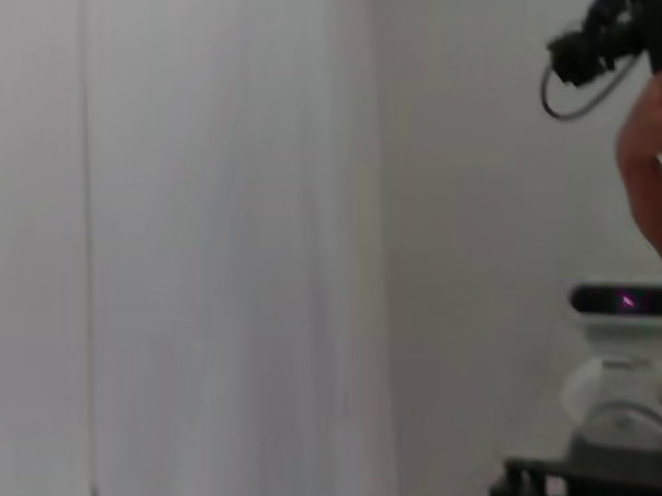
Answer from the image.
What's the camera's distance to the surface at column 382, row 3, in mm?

Estimated at 1830mm.

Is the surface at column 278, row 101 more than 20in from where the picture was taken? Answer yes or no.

yes

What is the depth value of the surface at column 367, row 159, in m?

It's about 1.670m away.

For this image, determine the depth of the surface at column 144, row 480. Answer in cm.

78.1cm or so.

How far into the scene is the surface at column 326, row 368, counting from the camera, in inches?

About 52.2in from the camera.

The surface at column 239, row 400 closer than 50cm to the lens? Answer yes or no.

no

